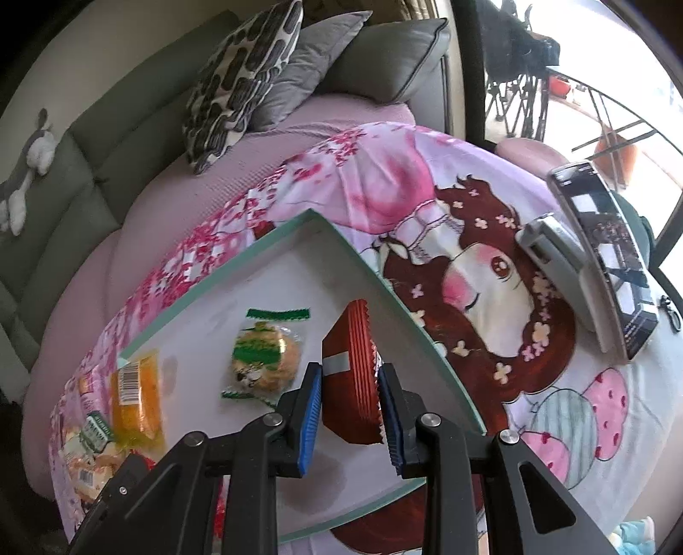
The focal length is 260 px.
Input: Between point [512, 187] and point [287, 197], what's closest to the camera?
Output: point [512, 187]
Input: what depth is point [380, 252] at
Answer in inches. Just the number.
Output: 8.9
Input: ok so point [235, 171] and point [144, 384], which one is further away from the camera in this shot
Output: point [235, 171]
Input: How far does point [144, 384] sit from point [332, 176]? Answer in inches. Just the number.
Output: 12.7
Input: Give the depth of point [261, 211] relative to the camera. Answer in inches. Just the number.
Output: 12.2
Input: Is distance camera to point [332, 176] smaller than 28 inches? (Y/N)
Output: Y
